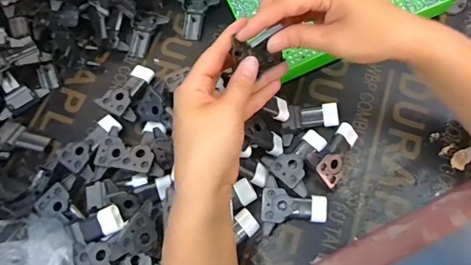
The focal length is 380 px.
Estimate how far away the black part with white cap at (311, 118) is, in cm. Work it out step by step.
Edges: (282, 123), (339, 118)
True size ≈ 6.4 cm
Apparent size = sqrt((339 - 282)^2 + (123 - 118)^2) = 57 px
Depth = focal length * true size / apparent size = 380 * 6.4 / 57 = 42.7 cm
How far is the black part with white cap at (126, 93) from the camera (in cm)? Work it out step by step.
Edges: (106, 110), (148, 68)
True size ≈ 7.0 cm
Apparent size = sqrt((148 - 106)^2 + (110 - 68)^2) = 59 px
Depth = focal length * true size / apparent size = 380 * 7.0 / 59 = 45.1 cm
